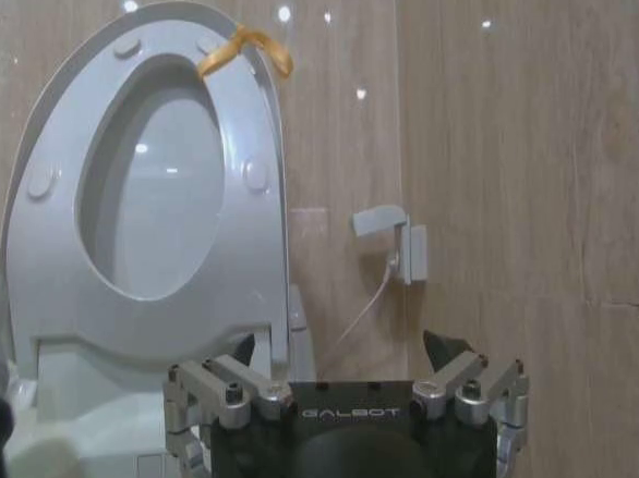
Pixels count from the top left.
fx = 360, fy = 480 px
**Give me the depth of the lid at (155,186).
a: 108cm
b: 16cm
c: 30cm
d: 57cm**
d

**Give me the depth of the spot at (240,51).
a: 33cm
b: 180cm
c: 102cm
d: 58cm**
d

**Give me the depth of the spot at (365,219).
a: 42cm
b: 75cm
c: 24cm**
b

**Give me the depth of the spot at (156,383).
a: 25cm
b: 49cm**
b

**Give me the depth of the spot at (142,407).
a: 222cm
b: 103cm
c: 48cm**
c

